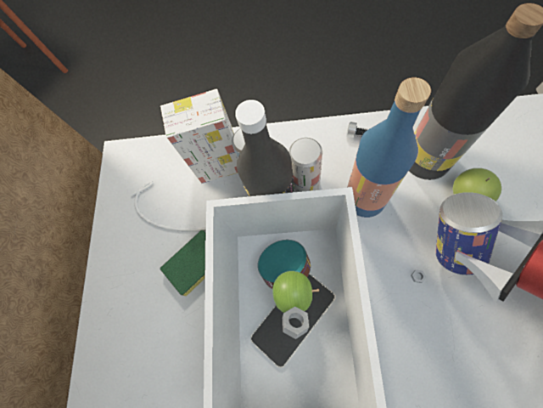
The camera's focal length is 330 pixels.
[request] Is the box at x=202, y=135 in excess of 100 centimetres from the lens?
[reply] nope
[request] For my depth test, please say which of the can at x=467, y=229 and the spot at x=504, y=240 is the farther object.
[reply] the spot at x=504, y=240
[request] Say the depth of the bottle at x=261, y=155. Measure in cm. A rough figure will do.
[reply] roughly 39 centimetres
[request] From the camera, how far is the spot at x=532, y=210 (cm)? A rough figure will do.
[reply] roughly 57 centimetres
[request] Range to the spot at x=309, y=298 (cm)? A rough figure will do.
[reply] roughly 46 centimetres
